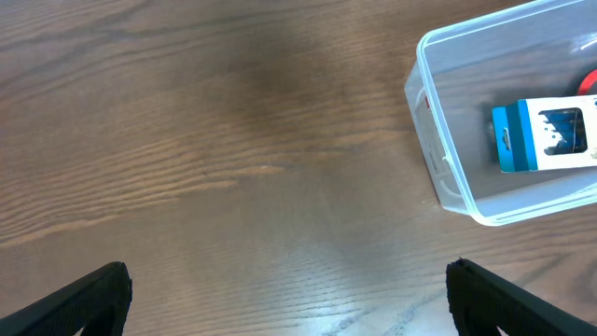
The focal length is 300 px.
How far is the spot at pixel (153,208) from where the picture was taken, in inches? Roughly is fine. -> ~15 inches
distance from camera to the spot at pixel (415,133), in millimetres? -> ~369 millimetres
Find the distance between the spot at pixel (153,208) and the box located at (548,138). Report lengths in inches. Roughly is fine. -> ~18 inches
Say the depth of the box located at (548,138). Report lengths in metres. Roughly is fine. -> ~0.31 metres
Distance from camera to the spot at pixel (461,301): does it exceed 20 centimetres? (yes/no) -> no
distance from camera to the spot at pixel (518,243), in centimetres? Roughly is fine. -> ~35 centimetres
